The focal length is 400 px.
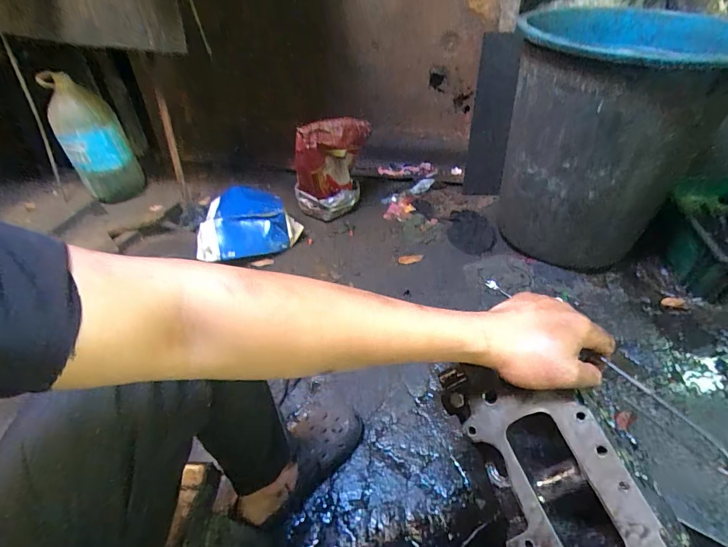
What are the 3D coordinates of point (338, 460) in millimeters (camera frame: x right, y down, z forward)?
(-49, 356, 754)

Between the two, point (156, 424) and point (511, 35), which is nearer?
point (156, 424)

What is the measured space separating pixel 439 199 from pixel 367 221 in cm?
26.9

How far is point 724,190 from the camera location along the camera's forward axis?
1181mm

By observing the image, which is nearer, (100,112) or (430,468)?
(430,468)

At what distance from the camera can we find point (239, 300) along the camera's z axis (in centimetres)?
26.5

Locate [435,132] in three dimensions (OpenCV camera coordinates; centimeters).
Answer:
(27.4, -54.1, 152.1)

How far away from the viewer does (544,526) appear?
1.081 ft

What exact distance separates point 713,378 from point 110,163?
1.91 meters

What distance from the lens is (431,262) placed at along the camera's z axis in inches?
46.07

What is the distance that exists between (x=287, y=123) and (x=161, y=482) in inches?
53.79

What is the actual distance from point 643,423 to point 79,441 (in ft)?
3.05

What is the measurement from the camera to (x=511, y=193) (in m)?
1.12

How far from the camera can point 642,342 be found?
3.041 feet

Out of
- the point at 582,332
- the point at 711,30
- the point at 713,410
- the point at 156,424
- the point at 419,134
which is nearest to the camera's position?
the point at 582,332

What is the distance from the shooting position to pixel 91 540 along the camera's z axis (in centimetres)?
36.4

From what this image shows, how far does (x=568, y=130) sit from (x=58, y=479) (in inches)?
39.70

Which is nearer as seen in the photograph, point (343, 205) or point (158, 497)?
point (158, 497)

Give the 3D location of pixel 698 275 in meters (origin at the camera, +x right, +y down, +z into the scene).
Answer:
(0.856, 0.004, 1.011)

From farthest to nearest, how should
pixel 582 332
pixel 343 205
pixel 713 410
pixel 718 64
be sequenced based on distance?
pixel 343 205
pixel 713 410
pixel 718 64
pixel 582 332

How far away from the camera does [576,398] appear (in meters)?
0.33

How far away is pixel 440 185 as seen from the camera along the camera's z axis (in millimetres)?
1482

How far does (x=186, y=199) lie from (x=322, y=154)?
25.69 inches
